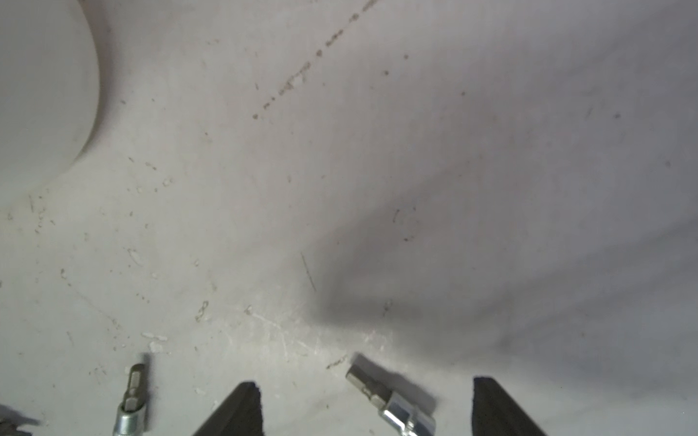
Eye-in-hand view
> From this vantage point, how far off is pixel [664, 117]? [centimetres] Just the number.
8.7
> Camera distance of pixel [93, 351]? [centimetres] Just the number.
14.7
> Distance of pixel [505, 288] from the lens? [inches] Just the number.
4.1
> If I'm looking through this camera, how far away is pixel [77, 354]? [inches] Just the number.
5.9
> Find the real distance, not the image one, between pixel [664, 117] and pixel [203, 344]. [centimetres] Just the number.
17.0
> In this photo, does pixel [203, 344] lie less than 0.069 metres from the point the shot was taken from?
No.
